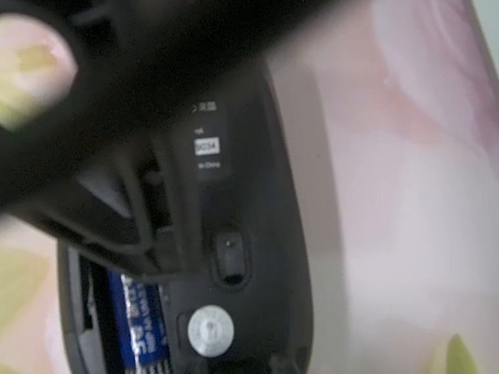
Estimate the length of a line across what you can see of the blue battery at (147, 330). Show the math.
True span ~ 1.1 cm
Opposite edges: (117, 336), (165, 328)
Span in pixels = sqrt((165 - 117)**2 + (336 - 328)**2) = 49 px
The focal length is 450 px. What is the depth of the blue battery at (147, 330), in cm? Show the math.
Depth = focal length * true span / span in pixels = 450 * 1.1 / 49 = 10.1 cm
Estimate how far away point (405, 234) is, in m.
0.128
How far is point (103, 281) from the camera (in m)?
0.106
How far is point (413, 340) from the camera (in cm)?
12.4
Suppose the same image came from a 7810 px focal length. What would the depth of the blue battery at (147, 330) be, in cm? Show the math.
Depth = focal length * true span / span in pixels = 7810 * 1.1 / 49 = 175.3 cm
